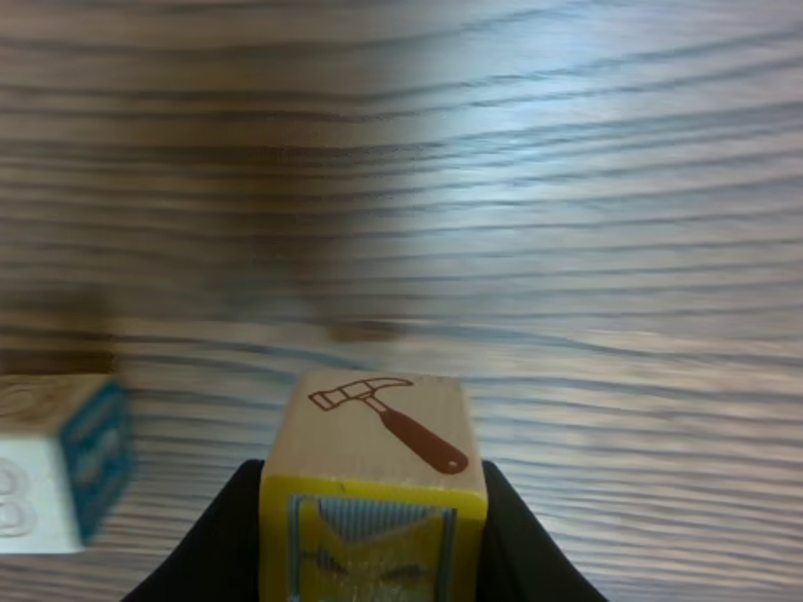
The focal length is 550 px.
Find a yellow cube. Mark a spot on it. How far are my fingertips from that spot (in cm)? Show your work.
Where the fingertips would meet: at (349, 494), depth ≈ 9.5 cm
Yellow cube: at (373, 485), depth ≈ 7.2 cm
Forward = object depth - fingertip depth = 7.2 - 9.5 = -2.3 cm
Right of the fingertips ≈ 0.3 cm
Down from the fingertips ≈ -0.9 cm
Straight-line distance = √(forward² + right² + down²) = √((-2.3)² + 0.3² + (-0.9)²) = 2.5 cm
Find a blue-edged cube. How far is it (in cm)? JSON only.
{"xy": [20, 462], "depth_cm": 10.9}
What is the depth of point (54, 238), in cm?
12.5
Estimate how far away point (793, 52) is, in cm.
11.0
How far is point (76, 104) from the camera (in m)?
0.116
